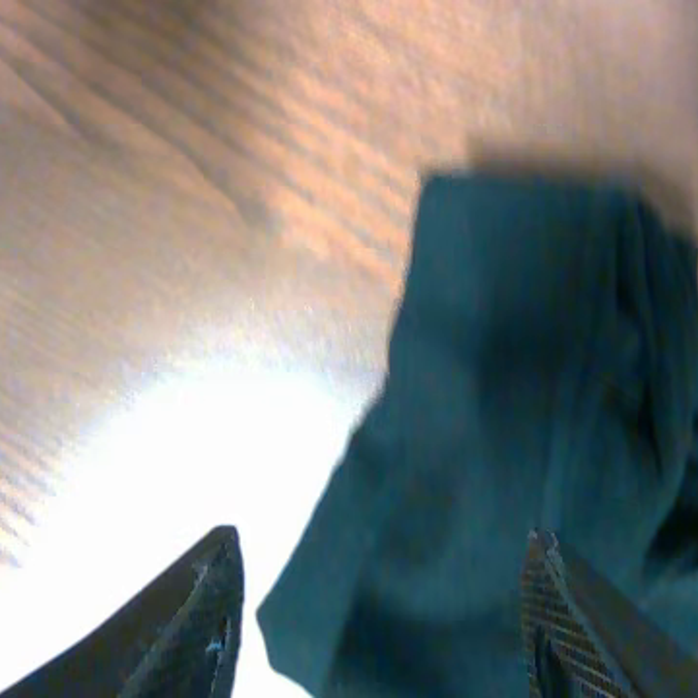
Q1. How far does the arm still need to advance before the fingertips are even with the cloth @ (572,419)? [inches] Format: JSON
A1. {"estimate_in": 5.7}

Q2. Does the cloth @ (572,419) appear on the left or right relative to the tool tip? Format: JSON
A2. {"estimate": "right"}

